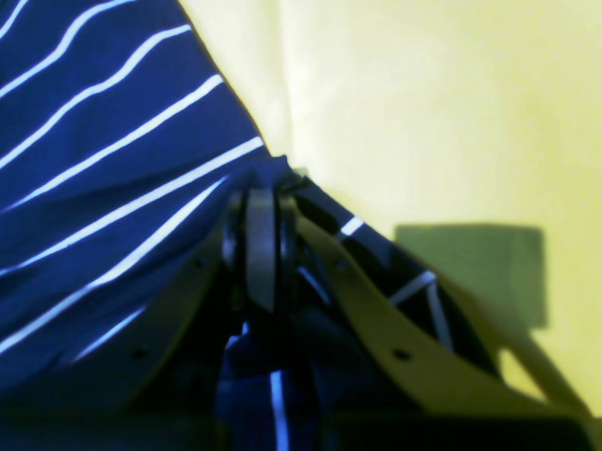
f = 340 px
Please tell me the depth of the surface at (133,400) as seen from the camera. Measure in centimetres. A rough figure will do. The camera is 5cm from the surface at (133,400).
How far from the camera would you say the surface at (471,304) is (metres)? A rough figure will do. The depth is 0.12m.
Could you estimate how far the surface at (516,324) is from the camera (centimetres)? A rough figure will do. Roughly 12cm.
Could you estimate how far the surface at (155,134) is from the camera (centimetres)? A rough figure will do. 13cm or so.
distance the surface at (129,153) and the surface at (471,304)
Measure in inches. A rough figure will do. Best guess: 5in.
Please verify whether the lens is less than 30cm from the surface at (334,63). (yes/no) yes
